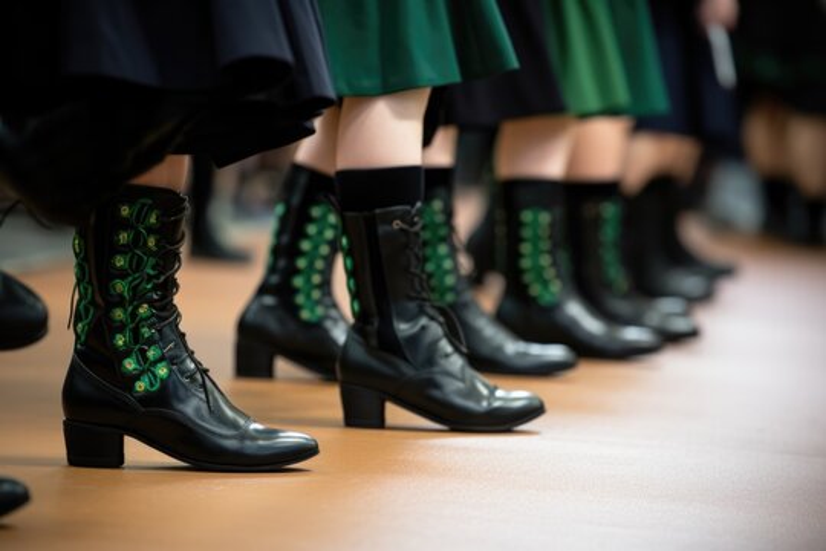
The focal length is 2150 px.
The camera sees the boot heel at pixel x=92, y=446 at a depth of 2.13 m.
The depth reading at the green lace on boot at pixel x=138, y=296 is 2.12 m.
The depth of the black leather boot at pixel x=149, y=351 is 2.12 m.
